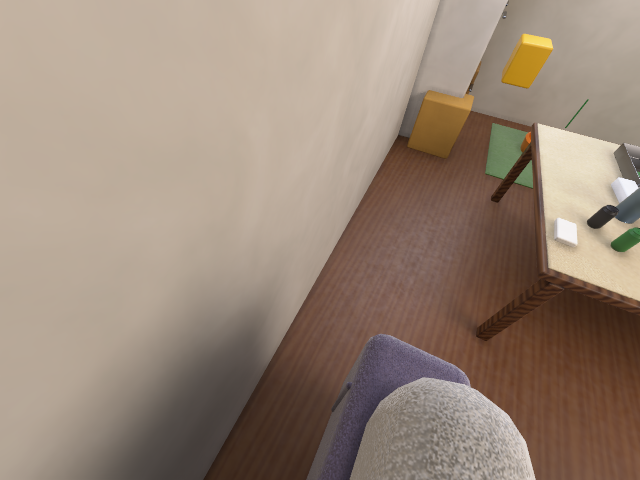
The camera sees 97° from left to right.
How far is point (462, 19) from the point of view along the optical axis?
7.752ft

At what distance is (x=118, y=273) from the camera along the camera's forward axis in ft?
1.411

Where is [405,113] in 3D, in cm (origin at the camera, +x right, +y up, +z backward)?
(93.5, 138.3, -308.2)

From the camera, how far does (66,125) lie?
29.8 centimetres

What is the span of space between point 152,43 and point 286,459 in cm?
163.1

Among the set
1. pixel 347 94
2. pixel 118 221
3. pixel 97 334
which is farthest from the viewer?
pixel 347 94

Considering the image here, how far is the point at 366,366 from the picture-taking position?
2.214ft

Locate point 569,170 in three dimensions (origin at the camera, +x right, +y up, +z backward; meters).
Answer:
(1.569, 0.437, -1.772)

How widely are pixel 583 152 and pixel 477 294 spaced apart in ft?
3.934

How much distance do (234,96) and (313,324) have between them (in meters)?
1.492

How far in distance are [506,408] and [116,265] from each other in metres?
1.961

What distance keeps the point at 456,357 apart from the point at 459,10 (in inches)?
106.49

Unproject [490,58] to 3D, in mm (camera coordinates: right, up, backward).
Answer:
(2040, 2171, -3372)

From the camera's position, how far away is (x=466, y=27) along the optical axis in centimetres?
238.6

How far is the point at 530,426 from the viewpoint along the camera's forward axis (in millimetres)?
1506

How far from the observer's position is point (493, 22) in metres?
2.295

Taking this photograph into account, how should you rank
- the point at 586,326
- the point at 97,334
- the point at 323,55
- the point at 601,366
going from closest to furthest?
the point at 97,334
the point at 323,55
the point at 601,366
the point at 586,326

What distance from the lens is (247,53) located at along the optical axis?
1.659 feet

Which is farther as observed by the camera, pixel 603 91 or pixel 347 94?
pixel 603 91

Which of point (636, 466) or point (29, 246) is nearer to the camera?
point (29, 246)

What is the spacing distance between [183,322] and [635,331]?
9.143ft

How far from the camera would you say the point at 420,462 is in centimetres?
36.1

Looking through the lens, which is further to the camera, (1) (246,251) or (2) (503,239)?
(2) (503,239)
